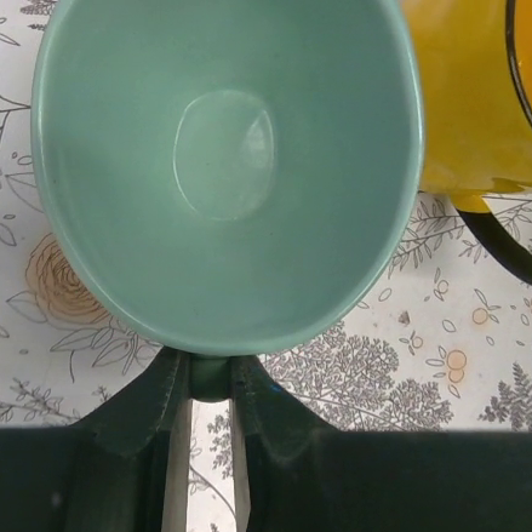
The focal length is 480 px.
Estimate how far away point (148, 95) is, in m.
0.133
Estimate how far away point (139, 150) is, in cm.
13.7
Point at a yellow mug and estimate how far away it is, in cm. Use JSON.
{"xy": [492, 93], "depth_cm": 12.7}
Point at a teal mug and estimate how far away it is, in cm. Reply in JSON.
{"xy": [226, 165], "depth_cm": 15.7}
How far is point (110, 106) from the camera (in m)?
0.120
